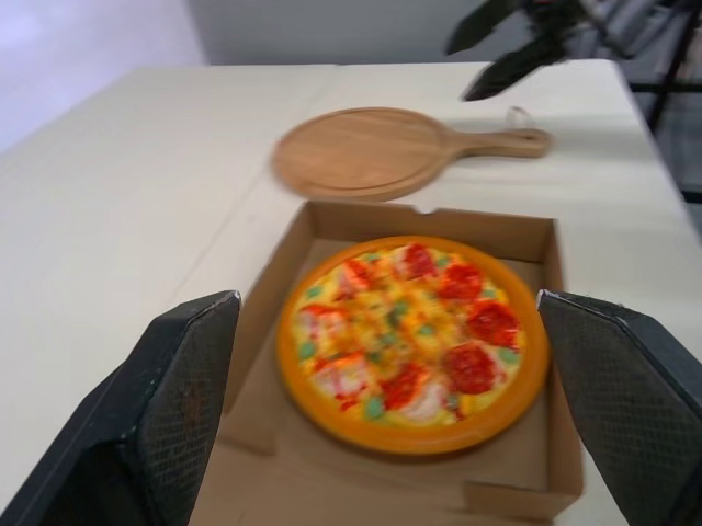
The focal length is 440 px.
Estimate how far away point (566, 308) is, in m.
0.09
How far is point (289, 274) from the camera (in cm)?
33.1
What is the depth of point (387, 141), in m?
0.47
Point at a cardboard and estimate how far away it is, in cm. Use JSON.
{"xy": [276, 470], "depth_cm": 23.4}
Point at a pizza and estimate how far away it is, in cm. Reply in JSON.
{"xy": [408, 339], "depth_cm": 27.1}
